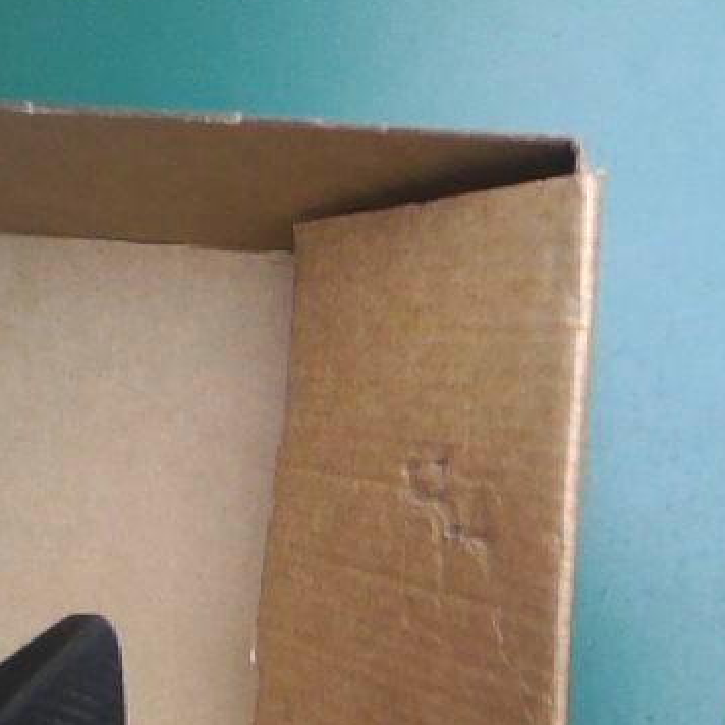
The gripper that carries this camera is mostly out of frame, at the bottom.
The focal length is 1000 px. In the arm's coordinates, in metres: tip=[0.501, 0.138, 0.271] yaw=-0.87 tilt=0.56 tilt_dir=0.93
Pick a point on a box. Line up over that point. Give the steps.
Box: at (225, 383)
Where the gripper would land: (501, 646)
Gap right in the image ≈ -0.088 m
Gap up in the image ≈ 0.079 m
Image right, in the arm's axes = (cos(yaw), sin(yaw)) = (cos(-0.87), sin(-0.87)) = (0.645, -0.764)
Image up, in the arm's axes = (-sin(yaw), cos(yaw)) = (0.764, 0.645)
Move = gap right × image right + gap up × image up = -0.088 × (0.645, -0.764) + 0.079 × (0.764, 0.645) = (0.004, 0.118) m
Target = tip + move = (0.501, 0.138) + (0.004, 0.118) = (0.505, 0.256) m
Length of the move = √(0.004² + 0.118²) = 0.118 m
Lined up before the move (within 0.02 m)? 0.118 ≥ 0.02, so no
